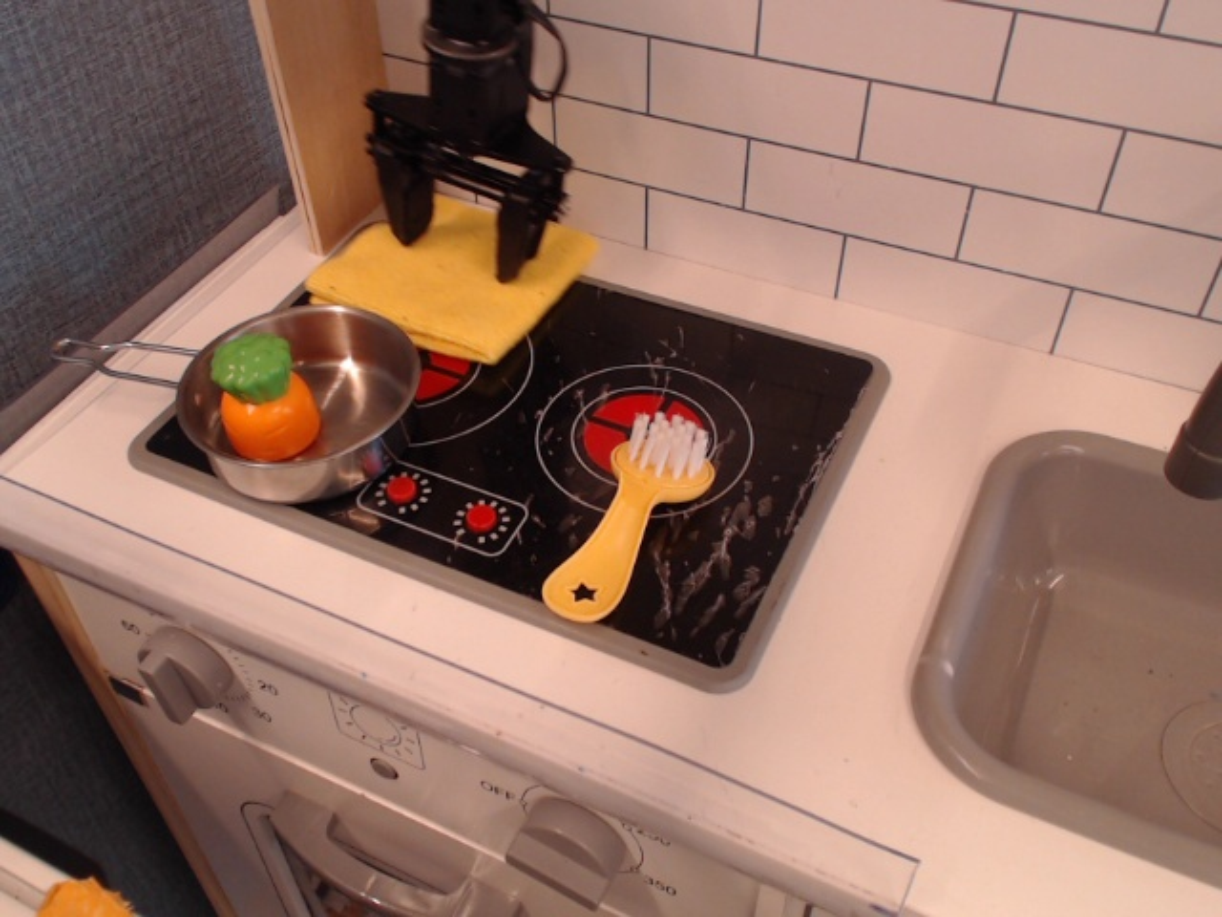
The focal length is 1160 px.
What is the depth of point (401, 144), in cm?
52.8
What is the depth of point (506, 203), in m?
0.512
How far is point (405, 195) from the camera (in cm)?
54.2
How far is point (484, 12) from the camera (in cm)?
46.0
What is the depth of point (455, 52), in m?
0.468
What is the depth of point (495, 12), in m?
0.460
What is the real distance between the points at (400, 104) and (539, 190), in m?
0.075
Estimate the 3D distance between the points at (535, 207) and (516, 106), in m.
0.047
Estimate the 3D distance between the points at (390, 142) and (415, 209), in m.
0.040
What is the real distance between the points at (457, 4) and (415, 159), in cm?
8.8
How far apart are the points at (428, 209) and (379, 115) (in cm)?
5.6
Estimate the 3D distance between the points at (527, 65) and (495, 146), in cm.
3.9
